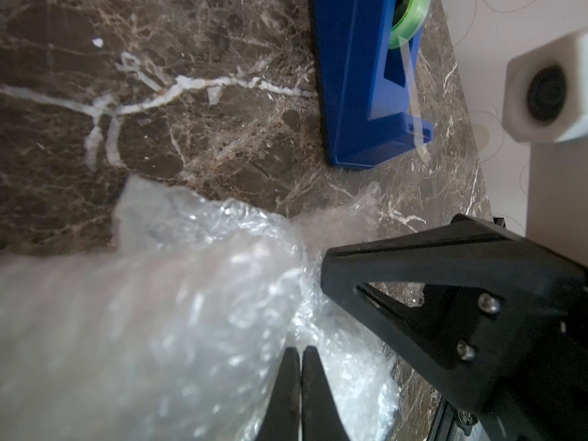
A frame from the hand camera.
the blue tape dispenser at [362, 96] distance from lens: 174 millimetres.
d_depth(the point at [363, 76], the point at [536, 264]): 91 millimetres.
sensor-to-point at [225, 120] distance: 154 millimetres.
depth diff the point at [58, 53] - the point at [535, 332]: 23 millimetres.
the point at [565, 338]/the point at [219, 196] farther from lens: The point at [219, 196].
